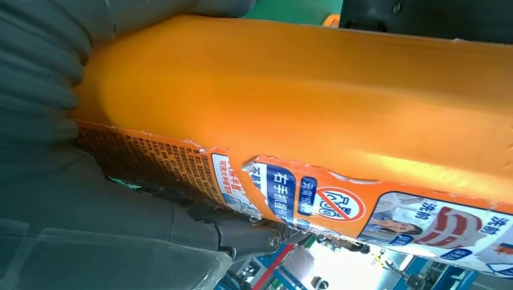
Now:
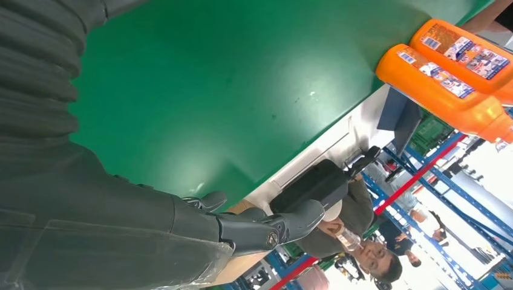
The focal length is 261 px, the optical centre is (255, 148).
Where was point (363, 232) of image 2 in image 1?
hidden
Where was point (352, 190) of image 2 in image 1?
hidden
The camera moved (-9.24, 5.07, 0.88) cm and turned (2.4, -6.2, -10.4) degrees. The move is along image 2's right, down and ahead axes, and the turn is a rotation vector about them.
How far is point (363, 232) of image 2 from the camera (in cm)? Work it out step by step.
Match in image 1: hidden, so can't triangulate
Estimated depth: about 149.8 cm
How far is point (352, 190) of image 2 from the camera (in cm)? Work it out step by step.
Match in image 1: hidden, so can't triangulate
Estimated depth: about 150.5 cm
